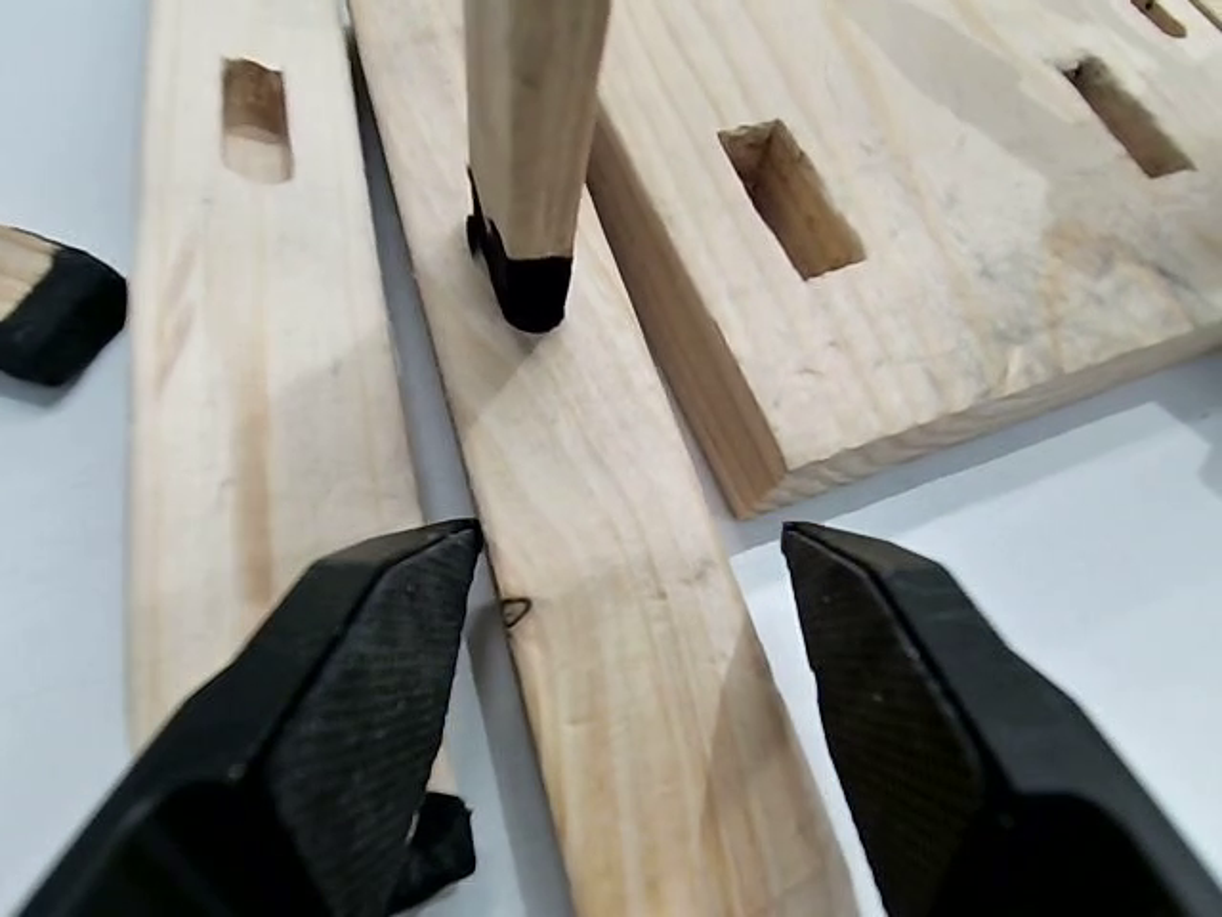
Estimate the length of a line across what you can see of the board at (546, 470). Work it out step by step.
Actual size ~ 3.5 cm
Edge pixels: (471, 490), (680, 436)
Size in pixels = sqrt((680 - 471)**2 + (490 - 436)**2) = 216 px
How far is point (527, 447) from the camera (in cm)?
9.5
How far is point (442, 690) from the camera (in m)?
0.078
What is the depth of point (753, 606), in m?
0.116
